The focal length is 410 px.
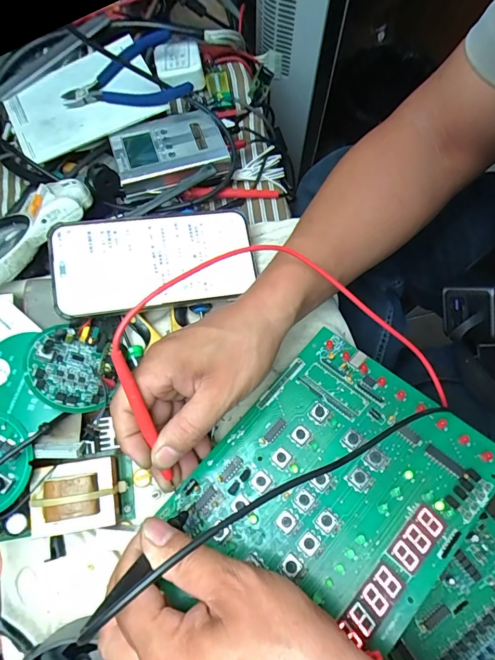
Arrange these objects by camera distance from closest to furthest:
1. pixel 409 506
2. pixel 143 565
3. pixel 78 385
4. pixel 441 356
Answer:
1. pixel 143 565
2. pixel 409 506
3. pixel 78 385
4. pixel 441 356

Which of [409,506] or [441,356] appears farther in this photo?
[441,356]

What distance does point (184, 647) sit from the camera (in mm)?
178

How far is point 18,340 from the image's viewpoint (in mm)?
304

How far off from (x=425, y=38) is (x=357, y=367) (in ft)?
3.69

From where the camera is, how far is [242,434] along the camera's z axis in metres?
0.30

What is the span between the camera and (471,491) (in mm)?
263

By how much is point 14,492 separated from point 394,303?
385 mm

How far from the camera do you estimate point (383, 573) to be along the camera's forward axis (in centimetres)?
24.6

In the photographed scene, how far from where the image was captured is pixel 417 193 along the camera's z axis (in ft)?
1.10

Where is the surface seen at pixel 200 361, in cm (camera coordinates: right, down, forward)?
(-3.0, 2.0, 25.9)

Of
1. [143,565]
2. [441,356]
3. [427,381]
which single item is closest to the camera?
[143,565]

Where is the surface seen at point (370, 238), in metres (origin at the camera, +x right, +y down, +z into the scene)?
(0.099, -0.074, 0.326)

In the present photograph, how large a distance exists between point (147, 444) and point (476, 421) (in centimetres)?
37.8

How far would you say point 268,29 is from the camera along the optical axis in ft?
2.52

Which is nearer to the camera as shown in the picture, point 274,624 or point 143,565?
point 274,624

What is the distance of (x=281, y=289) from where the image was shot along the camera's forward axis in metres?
0.29

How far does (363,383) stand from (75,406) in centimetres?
21.3

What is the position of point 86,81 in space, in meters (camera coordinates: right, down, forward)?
(-0.143, -0.222, 0.361)

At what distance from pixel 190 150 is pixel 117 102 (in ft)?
0.25

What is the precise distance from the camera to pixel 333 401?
306 millimetres

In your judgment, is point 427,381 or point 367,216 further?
point 427,381

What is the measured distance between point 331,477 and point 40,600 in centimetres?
23.3
